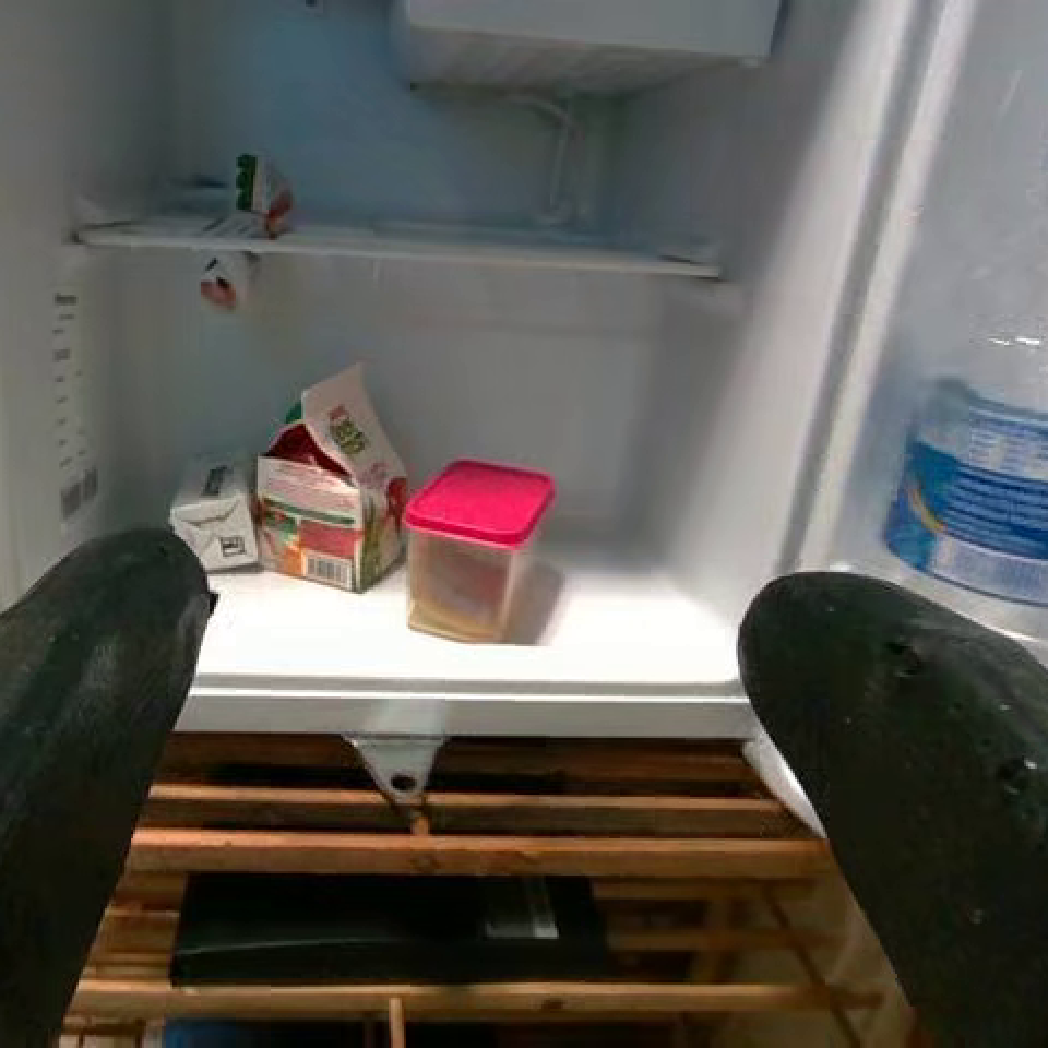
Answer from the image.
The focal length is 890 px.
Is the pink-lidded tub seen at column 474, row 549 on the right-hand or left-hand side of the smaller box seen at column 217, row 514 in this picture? Right.
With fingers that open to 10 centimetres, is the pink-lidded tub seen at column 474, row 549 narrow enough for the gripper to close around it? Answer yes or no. Yes.
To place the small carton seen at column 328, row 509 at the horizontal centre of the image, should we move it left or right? Right.
